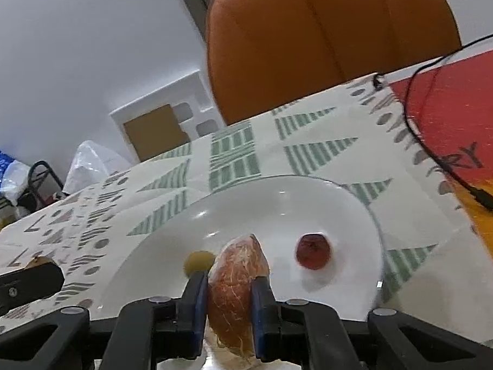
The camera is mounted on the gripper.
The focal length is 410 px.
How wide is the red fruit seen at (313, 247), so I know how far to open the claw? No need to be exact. 1 inch
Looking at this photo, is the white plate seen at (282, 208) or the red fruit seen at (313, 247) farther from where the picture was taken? The white plate
